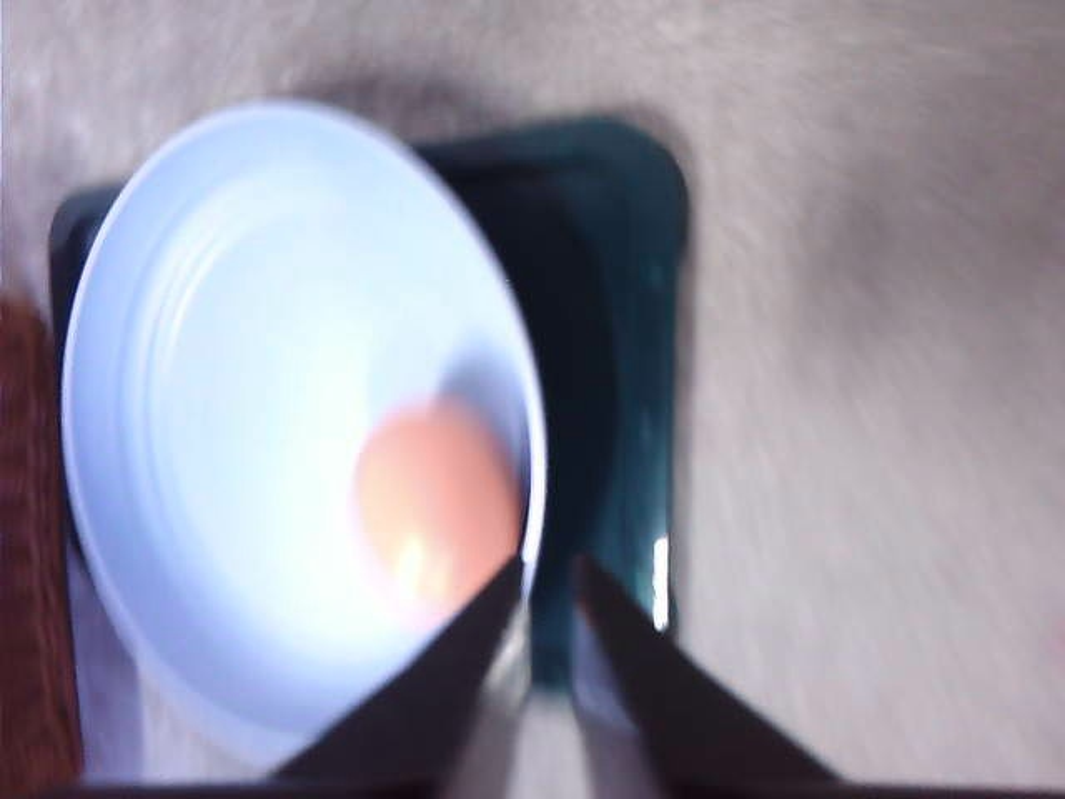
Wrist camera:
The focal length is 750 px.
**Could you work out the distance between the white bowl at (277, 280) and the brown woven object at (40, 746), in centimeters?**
Approximately 24.0 cm.

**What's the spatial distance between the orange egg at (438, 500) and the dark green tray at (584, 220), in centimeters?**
Approximately 8.0 cm.

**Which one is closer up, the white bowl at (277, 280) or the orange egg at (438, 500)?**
The orange egg.

